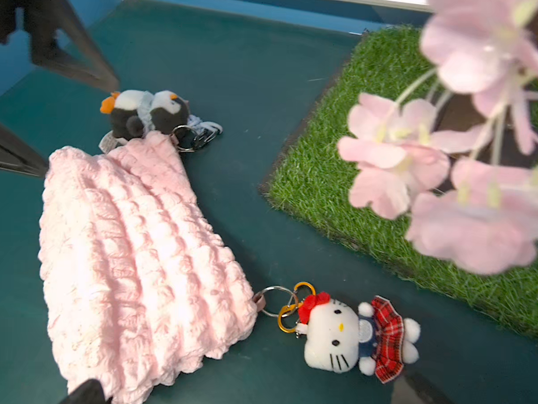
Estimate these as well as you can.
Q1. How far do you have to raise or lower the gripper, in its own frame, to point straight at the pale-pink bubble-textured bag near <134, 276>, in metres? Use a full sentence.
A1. For the arm to point straight at the pale-pink bubble-textured bag near <134, 276>, its up/down shift in the gripper's own frame is 0.076 m down.

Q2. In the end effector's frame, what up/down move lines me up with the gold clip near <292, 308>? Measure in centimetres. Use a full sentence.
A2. The up/down offset of the gold clip near <292, 308> from the tool axis, in the tool frame, is 11.4 cm down.

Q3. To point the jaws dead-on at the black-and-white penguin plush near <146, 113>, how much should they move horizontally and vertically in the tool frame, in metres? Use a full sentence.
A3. Aligning the claw with the black-and-white penguin plush near <146, 113> in the end effector's frame takes 0.141 m to the left and 0.035 m up.

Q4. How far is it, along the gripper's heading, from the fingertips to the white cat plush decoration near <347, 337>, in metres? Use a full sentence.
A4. The forward distance from the fingertips along the approach axis to the white cat plush decoration near <347, 337> is 0.132 m.

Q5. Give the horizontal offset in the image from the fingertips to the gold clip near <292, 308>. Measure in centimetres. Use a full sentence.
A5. The off-center distance of the gold clip near <292, 308> from the gripper centerline is 4.8 cm to the right.

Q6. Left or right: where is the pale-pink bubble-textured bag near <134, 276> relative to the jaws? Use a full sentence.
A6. Compared with the jaws, the pale-pink bubble-textured bag near <134, 276> is off to the left.

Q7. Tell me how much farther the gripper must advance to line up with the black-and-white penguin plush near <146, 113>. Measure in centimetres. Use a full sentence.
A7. Measured along the approach axis, the fingertips are short of the black-and-white penguin plush near <146, 113> by 38.8 cm.

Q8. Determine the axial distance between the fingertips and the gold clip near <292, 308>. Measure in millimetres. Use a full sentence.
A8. Counting only the direction the gripper points, the gold clip near <292, 308> is ahead of the jaw tips by 177 mm.

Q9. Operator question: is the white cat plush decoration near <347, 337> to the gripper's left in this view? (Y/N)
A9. N.

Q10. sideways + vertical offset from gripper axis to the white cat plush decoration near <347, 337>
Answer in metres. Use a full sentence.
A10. To center the white cat plush decoration near <347, 337> on the tool axis, the gripper moves 0.089 m to the right and 0.105 m down.

